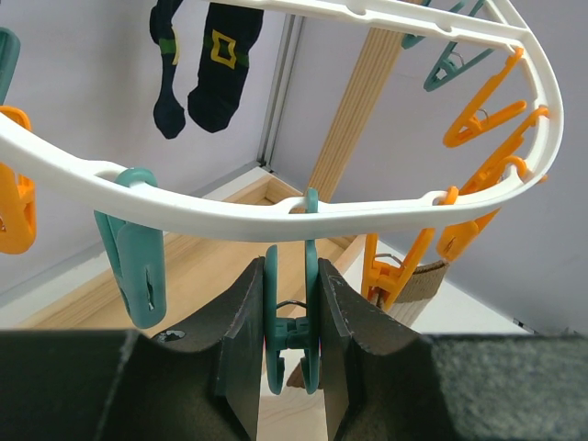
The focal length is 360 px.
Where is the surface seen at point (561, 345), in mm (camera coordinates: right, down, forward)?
(25, 11, 33)

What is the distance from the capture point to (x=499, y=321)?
642mm

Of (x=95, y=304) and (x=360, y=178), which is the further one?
(x=360, y=178)

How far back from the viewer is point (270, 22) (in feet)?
2.078

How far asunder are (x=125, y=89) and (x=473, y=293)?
0.706m

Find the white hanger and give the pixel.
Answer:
(231, 216)

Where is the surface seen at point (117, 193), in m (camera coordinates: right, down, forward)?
(-0.052, -0.010, 0.104)

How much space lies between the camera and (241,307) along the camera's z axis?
0.094m

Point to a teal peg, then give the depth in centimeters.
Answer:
(312,317), 12.4 centimeters

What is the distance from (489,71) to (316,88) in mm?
319

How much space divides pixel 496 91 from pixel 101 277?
25.48 inches

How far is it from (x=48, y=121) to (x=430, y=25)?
406mm

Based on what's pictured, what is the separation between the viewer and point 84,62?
1.312 feet

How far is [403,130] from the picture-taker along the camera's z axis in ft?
2.224

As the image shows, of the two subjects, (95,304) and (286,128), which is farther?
(286,128)

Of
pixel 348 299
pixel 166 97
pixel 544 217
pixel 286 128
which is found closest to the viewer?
pixel 348 299

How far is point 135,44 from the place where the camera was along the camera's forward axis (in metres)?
0.437

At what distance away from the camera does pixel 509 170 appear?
0.183m

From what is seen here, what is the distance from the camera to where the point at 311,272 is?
12.7 cm
